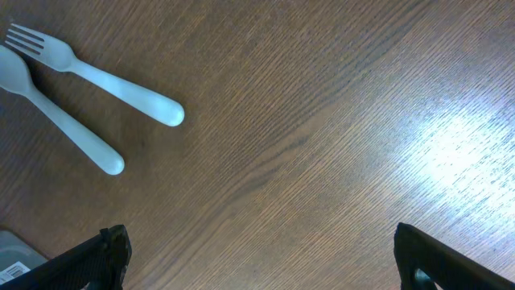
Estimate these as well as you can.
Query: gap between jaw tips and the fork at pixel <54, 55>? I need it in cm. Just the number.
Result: 24.3
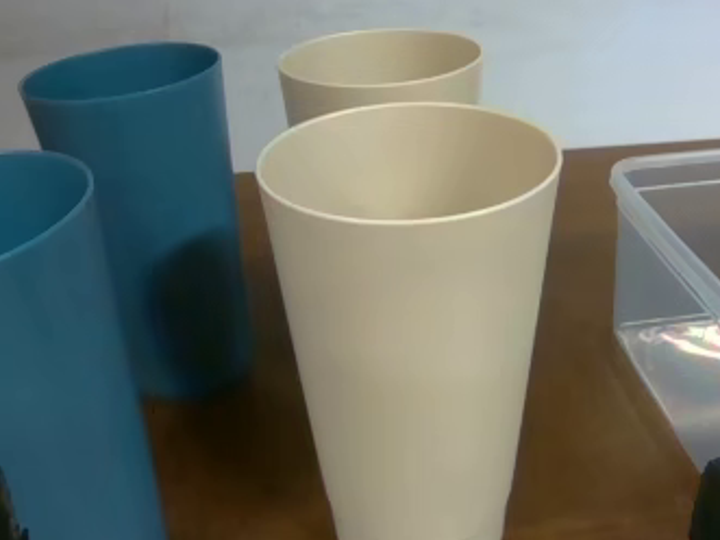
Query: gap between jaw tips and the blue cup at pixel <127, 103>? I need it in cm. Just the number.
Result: 22.8
